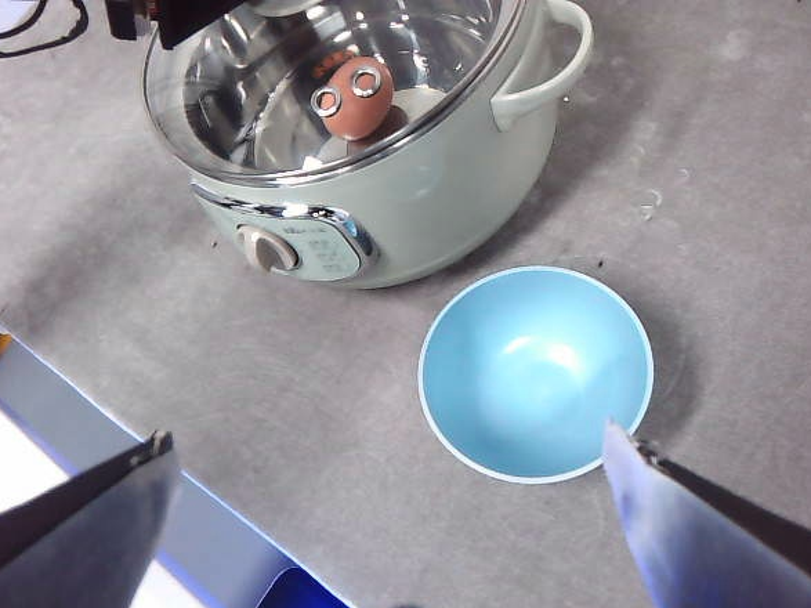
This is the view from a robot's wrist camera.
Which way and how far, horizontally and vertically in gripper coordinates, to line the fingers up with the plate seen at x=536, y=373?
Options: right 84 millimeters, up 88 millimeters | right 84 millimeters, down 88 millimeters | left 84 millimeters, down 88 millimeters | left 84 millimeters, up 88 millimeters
right 84 millimeters, down 88 millimeters
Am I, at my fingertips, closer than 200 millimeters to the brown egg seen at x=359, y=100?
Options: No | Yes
No
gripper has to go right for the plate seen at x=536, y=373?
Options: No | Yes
Yes
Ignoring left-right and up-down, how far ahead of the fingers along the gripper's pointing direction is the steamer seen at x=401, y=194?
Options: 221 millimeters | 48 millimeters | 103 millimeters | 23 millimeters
221 millimeters
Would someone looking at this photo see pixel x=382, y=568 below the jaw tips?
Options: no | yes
yes
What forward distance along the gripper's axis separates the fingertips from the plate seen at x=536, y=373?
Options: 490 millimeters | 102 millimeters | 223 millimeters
223 millimeters
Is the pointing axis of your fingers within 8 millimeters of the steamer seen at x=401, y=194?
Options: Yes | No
No
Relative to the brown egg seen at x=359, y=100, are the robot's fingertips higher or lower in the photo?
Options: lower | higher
lower
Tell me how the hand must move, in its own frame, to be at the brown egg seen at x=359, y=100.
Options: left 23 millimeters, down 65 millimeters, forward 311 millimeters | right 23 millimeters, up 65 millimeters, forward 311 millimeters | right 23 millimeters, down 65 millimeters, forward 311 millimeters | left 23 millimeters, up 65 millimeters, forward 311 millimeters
left 23 millimeters, up 65 millimeters, forward 311 millimeters
